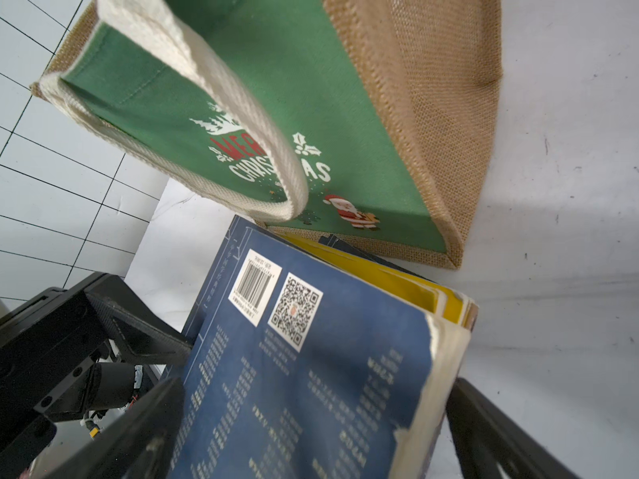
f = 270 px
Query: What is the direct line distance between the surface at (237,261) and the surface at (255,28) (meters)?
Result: Best guess: 0.112 m.
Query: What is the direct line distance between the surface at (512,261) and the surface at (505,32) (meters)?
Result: Best guess: 0.217 m.
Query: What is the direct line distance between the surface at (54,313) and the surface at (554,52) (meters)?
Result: Best guess: 0.412 m.
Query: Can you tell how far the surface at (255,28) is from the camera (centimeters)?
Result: The depth is 9.4 cm.
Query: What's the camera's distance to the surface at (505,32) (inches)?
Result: About 10.5 in from the camera.
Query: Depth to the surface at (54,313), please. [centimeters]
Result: 15.5 cm from the camera.
